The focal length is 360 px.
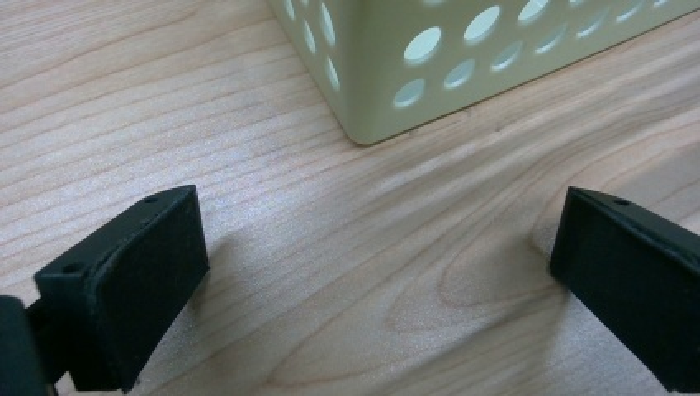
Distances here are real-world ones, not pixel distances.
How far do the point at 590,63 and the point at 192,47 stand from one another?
0.514 feet

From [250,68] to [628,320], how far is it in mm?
135

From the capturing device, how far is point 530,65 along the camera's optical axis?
12.2cm

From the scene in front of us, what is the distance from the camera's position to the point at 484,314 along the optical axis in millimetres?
100

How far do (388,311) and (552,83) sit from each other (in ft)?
0.351

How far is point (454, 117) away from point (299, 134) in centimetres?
5.6

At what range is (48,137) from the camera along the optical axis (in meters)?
0.120

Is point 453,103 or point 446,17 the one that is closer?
point 446,17

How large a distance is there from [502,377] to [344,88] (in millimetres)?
89

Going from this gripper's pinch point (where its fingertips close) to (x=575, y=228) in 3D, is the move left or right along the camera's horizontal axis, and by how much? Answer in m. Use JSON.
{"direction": "right", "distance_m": 0.042}

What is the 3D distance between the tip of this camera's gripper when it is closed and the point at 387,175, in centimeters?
1.5

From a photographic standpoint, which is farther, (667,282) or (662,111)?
(662,111)

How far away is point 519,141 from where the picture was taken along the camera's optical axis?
4.90 inches

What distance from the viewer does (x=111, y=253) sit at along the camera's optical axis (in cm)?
6.1

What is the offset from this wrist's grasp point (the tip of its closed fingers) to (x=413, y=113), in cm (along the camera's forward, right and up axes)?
(0.1, 1.0, 3.3)

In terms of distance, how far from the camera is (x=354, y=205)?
113 millimetres

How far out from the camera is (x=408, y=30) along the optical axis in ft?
0.267

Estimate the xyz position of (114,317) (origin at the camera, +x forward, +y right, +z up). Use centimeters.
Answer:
(6.0, -4.0, -2.1)

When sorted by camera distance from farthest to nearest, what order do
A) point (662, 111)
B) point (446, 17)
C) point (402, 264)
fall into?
1. point (662, 111)
2. point (402, 264)
3. point (446, 17)

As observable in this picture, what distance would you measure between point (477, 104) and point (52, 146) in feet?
0.487

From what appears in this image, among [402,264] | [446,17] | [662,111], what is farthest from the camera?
[662,111]

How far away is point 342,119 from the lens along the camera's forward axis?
0.377 ft

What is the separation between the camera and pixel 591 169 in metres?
0.121

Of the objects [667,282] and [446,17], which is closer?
[667,282]

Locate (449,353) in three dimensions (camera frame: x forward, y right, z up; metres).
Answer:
(0.096, 0.027, -0.042)

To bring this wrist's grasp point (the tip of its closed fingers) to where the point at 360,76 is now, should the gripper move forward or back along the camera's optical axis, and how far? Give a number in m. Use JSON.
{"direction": "back", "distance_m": 0.021}

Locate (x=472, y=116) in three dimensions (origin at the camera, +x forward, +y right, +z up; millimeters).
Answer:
(128, 45, 29)
